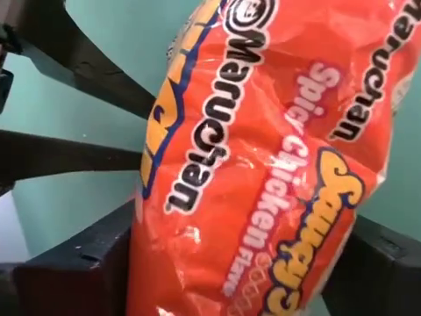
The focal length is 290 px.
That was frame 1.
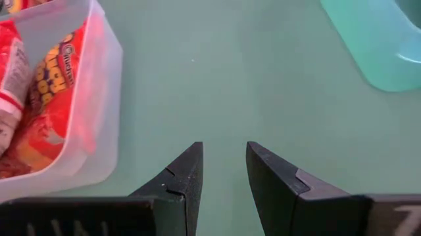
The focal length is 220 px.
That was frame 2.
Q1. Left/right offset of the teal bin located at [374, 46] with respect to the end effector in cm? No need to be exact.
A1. 11 cm to the right, approximately.

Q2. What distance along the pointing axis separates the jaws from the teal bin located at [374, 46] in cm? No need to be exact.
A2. Around 7 cm forward.

